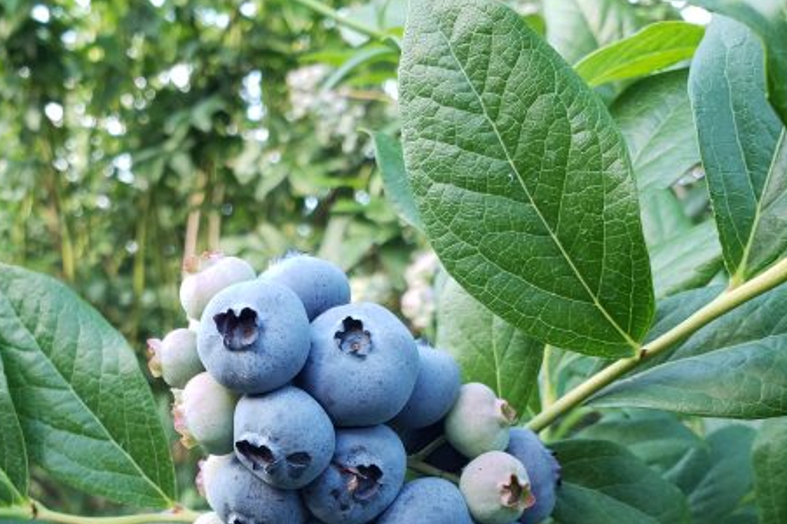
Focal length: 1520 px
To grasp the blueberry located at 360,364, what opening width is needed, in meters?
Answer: Just about 0.016 m.
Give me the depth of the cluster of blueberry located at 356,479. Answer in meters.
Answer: 0.206 m.
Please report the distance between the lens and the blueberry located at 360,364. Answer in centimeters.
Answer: Approximately 20.4 cm.
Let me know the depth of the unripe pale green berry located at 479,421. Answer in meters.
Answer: Looks like 0.217 m.
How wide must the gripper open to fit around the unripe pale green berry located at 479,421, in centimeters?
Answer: Probably around 1.0 cm.
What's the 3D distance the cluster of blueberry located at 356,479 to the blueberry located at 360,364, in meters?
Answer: They're about 0.016 m apart.
